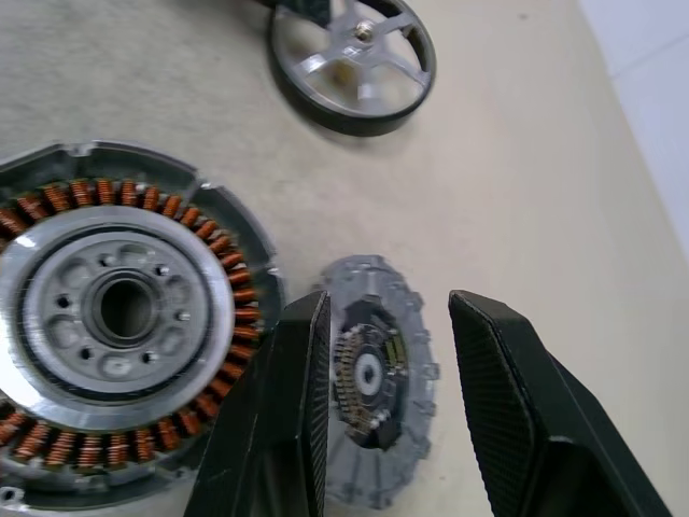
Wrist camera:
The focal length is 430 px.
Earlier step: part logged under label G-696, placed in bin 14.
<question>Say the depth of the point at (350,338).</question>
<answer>15.5 centimetres</answer>
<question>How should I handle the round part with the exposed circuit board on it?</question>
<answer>Hold it by the outer edge and keep the jaws off the electronic components.</answer>
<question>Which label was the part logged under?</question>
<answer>The part was logged under label G-696.</answer>
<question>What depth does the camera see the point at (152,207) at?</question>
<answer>12.0 centimetres</answer>
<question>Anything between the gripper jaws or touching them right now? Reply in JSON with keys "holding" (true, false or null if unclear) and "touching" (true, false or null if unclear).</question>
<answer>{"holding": false, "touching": null}</answer>
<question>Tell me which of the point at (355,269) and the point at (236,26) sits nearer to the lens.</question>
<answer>the point at (355,269)</answer>
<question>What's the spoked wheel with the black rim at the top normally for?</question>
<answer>Rolling along a surface</answer>
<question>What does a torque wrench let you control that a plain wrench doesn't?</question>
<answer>How tightly a fastener is turned</answer>
